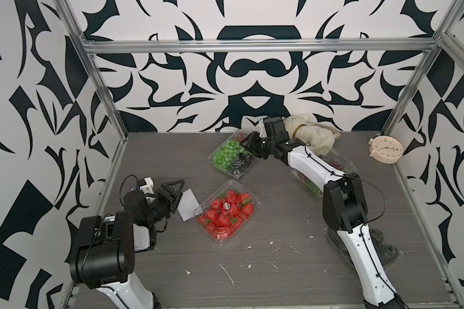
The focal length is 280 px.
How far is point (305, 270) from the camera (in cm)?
85.9
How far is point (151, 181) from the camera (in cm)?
89.9
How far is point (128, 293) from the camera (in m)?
0.540
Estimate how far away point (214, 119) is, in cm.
122.4
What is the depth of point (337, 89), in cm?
111.1
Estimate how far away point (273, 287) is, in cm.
82.8
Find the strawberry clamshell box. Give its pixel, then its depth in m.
(232, 208), 0.907 m
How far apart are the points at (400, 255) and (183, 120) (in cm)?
94.8
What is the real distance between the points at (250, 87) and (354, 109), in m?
0.456
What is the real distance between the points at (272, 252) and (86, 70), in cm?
91.1
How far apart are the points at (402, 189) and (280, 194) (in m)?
0.488
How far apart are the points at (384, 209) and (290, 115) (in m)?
0.663
